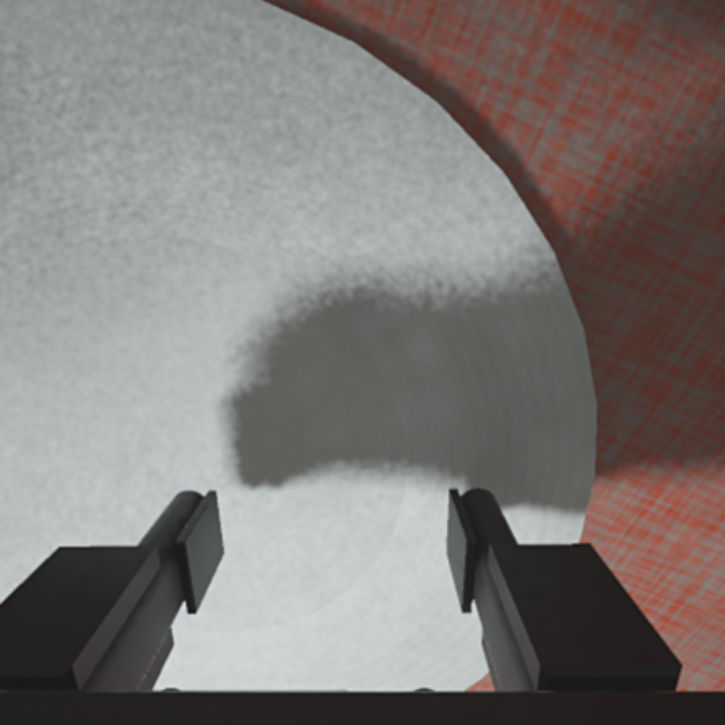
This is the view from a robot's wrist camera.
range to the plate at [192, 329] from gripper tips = 0.069 m
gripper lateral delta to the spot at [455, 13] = 0.030 m to the right
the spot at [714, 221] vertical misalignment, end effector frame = 0.079 m up
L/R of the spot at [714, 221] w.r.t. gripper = right
